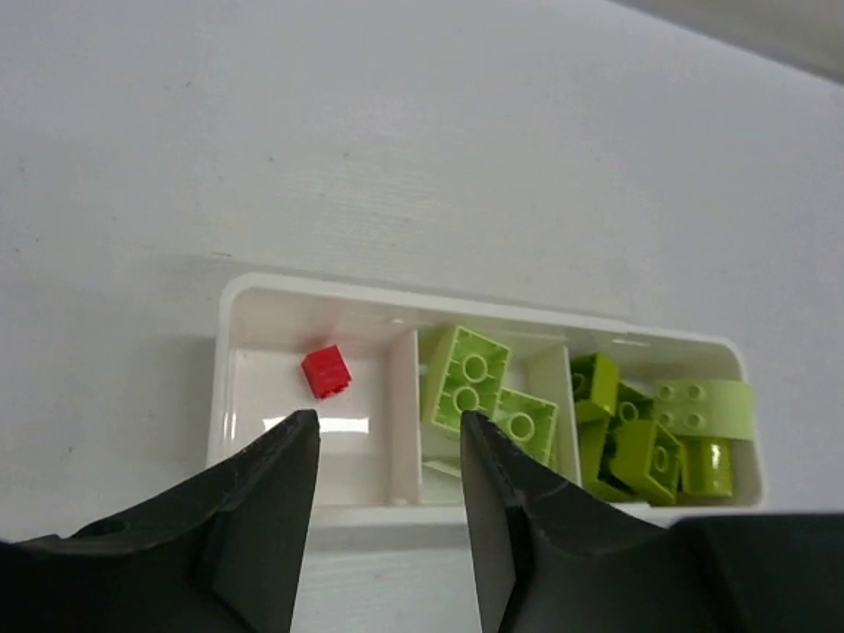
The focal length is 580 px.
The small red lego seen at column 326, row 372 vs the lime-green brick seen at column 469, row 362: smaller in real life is the small red lego.
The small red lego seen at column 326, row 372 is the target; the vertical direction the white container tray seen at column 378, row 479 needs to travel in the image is up.
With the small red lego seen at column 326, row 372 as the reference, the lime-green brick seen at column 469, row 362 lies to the right in the picture.
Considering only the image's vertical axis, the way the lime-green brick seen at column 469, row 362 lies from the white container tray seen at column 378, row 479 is up.
